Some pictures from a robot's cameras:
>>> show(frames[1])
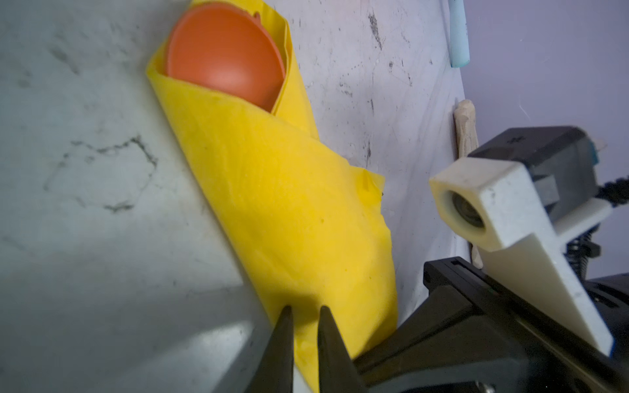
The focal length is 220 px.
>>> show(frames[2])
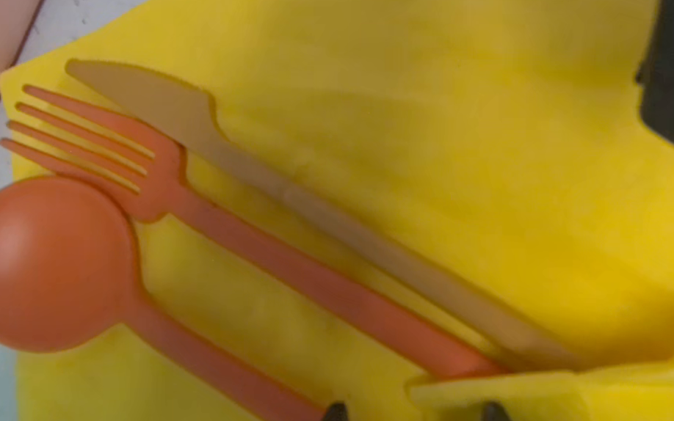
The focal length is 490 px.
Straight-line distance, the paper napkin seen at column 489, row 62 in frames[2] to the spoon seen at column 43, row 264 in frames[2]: 11.6 cm.
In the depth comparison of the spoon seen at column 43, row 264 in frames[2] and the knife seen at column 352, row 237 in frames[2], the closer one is the knife.
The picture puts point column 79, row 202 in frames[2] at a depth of 13.9 cm.
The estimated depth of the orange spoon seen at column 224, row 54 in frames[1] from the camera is 7.3 cm.
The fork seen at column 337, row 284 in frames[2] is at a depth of 11.3 cm.
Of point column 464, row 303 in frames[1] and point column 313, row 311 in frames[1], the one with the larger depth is point column 464, row 303 in frames[1].
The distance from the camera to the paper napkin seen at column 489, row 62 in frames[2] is 10.5 cm.
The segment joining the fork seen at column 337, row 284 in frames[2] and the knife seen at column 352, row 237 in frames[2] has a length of 1.0 cm.
